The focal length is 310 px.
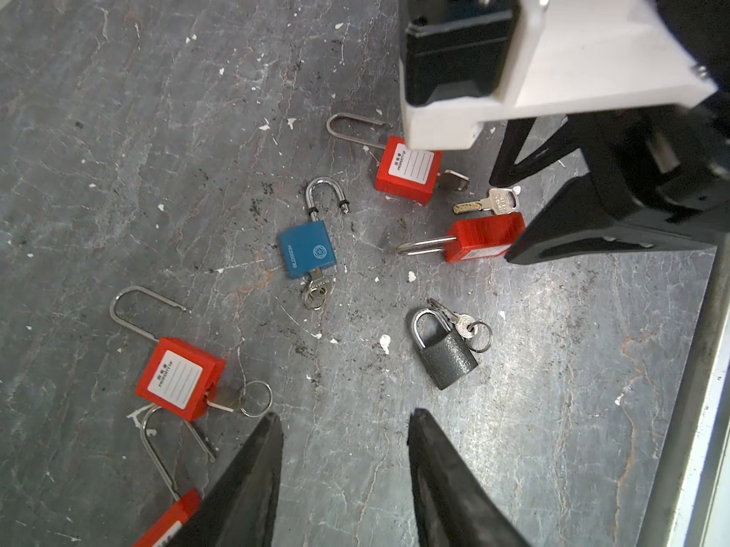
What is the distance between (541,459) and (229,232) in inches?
10.89

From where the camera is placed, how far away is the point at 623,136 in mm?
119

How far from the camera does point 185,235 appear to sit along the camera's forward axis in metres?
0.246

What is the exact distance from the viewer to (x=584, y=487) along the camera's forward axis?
0.218 meters

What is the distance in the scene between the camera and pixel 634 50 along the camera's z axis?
0.096 metres

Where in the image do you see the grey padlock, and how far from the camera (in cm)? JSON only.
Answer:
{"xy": [447, 353], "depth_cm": 22.0}

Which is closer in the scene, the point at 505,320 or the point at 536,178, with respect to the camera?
the point at 505,320

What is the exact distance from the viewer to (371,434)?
220 millimetres

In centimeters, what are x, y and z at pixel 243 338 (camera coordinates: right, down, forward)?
(-9.4, 4.5, 23.1)

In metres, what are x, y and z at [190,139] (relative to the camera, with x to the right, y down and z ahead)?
(-0.160, -0.115, 0.264)

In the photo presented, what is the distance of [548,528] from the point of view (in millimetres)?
213

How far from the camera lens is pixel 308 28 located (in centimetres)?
29.2

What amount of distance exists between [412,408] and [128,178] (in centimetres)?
29.7

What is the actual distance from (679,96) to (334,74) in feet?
0.836

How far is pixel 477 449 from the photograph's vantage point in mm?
221

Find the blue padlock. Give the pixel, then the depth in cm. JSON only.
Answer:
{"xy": [307, 249], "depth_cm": 23.1}

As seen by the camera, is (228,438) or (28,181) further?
(28,181)

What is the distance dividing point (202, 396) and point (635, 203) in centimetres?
24.8

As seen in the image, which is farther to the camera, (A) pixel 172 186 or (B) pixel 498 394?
(A) pixel 172 186
